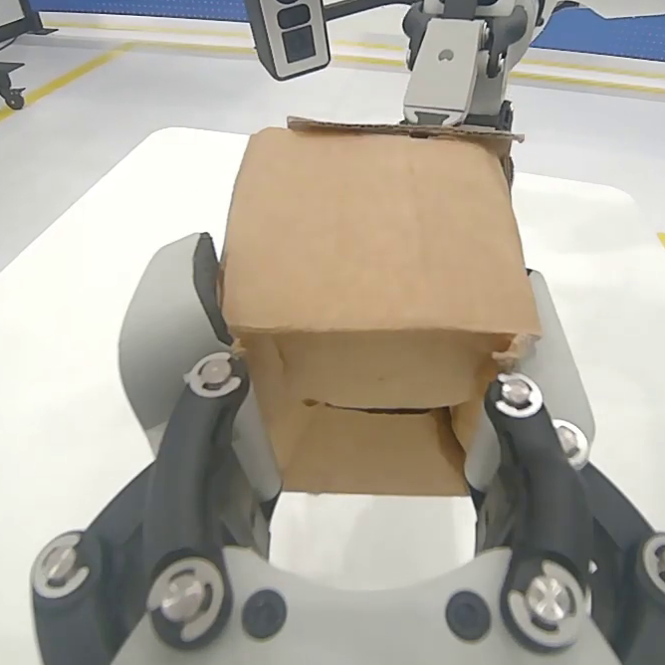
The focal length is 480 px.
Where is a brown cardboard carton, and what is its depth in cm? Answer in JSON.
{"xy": [376, 294], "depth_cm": 10.3}
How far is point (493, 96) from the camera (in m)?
0.220
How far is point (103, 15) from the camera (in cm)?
290.5
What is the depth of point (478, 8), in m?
0.190
